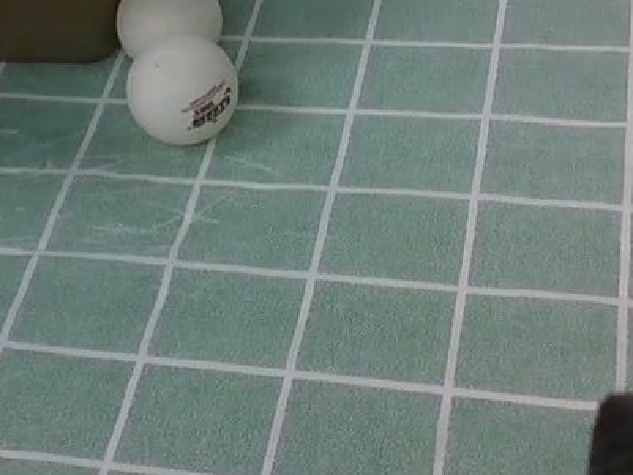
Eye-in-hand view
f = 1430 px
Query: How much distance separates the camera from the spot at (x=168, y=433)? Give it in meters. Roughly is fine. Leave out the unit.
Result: 0.44
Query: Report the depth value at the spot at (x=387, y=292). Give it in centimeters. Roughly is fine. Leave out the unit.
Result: 47
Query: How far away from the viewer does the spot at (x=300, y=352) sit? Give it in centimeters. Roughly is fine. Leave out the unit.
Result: 46
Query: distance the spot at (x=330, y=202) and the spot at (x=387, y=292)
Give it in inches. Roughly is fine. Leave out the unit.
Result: 2
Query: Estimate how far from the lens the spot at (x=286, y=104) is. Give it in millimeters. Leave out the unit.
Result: 533
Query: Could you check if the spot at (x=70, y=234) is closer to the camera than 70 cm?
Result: yes
